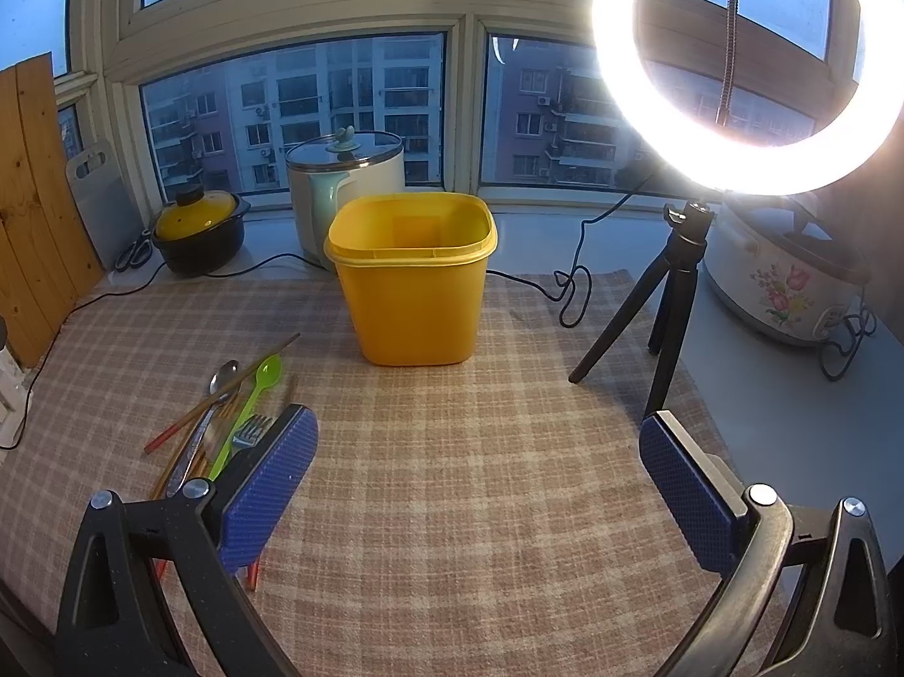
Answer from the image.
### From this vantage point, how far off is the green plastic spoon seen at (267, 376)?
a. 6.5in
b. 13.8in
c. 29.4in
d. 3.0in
b

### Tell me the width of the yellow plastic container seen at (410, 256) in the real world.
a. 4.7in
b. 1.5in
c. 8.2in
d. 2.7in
a

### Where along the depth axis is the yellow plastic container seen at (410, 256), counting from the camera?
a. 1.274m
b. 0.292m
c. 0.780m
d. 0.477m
b

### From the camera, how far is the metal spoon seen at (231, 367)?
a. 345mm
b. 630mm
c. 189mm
a

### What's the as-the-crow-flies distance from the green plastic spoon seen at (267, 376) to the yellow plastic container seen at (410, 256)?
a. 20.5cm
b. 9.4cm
a

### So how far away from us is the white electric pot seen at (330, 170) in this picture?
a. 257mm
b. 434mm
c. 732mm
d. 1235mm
b

